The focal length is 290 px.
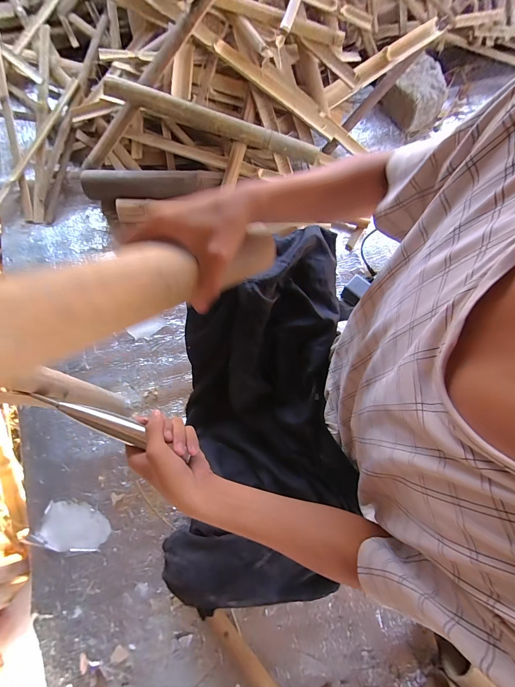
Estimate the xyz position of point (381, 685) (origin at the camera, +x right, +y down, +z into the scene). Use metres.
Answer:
(0.253, 0.698, 0.549)

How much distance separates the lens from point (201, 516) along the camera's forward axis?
1.113 ft

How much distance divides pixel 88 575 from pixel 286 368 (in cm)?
64.5

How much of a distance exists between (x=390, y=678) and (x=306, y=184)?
36.36 inches

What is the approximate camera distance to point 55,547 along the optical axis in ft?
2.088

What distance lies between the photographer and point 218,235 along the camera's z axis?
0.984 feet

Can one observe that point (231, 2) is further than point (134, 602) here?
Yes

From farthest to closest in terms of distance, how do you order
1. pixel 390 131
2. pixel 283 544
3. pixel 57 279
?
pixel 390 131 > pixel 283 544 > pixel 57 279

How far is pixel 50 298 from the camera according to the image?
0.684 ft

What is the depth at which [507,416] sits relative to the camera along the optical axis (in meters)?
0.163

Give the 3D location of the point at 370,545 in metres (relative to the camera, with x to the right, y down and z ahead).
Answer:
(0.131, 0.237, 0.324)

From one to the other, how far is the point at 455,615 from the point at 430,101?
3.719ft

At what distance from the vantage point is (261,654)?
1.831ft

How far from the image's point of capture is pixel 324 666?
1.842 ft

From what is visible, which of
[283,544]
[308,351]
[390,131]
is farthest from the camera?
[390,131]

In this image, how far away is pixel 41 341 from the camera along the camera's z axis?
19.9cm

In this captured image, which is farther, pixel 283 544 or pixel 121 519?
pixel 121 519

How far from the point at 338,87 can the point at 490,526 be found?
99.7 centimetres

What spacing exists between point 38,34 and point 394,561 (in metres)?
1.406

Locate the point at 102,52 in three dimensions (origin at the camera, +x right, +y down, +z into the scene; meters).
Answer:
(-0.367, -0.680, 0.733)

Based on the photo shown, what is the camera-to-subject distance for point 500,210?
209 mm

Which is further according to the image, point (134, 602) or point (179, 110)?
point (179, 110)

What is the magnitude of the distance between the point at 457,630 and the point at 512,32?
1.410 meters
